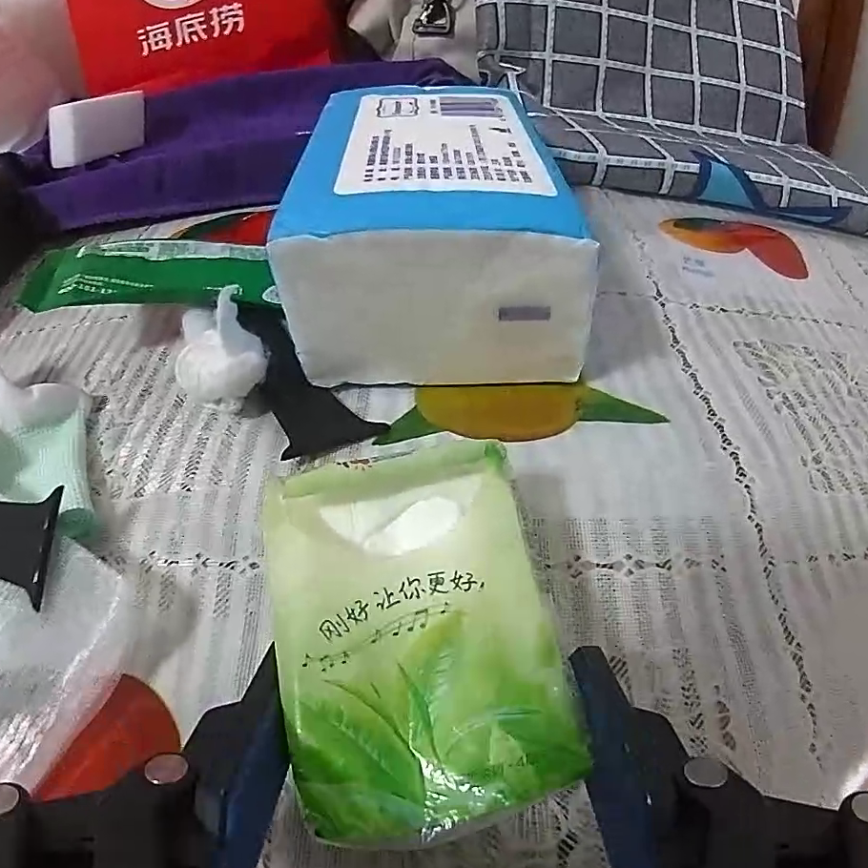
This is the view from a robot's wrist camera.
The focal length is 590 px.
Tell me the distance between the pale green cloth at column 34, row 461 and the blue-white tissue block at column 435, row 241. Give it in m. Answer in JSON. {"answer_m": 0.139}
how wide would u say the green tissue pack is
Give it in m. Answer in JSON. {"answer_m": 0.050}
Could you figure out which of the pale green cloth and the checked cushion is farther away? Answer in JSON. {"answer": "checked cushion"}
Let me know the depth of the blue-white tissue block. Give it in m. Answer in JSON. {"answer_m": 0.139}
